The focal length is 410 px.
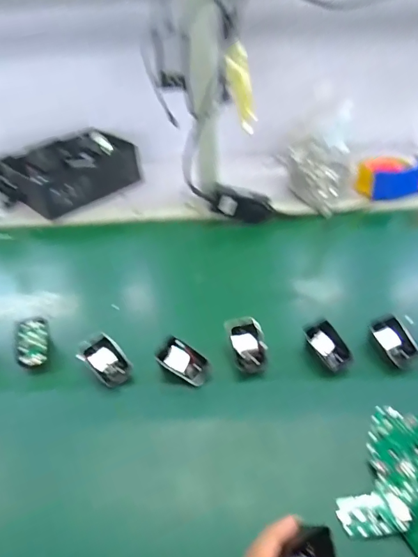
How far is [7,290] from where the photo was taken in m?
0.978

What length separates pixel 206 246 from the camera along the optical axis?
1010mm

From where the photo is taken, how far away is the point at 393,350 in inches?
22.73

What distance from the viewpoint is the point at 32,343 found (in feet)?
1.949

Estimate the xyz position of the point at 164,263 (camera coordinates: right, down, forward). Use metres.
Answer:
(-0.113, -0.038, 1.057)

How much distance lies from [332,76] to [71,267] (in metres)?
0.836

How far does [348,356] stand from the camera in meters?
0.555

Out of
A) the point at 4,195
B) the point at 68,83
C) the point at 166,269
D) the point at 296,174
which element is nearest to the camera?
the point at 296,174

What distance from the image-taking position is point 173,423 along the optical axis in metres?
0.525

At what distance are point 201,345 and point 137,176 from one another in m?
0.446

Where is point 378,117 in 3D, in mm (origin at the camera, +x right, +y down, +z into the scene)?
(438, -416, 1074)

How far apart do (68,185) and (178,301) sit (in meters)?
0.389

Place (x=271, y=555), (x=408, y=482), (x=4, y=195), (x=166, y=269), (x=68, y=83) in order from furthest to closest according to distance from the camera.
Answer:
(x=68, y=83)
(x=166, y=269)
(x=4, y=195)
(x=408, y=482)
(x=271, y=555)

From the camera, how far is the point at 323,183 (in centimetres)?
83.0

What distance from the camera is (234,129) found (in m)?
1.169

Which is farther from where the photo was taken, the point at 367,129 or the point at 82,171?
the point at 367,129

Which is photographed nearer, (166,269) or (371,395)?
(371,395)

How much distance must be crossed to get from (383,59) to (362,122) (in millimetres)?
161

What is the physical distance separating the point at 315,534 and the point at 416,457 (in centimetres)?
21.2

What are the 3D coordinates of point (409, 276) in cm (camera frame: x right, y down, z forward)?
(48.4, -0.4, 100.1)

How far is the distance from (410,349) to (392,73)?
29.47 inches

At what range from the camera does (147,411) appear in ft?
1.753
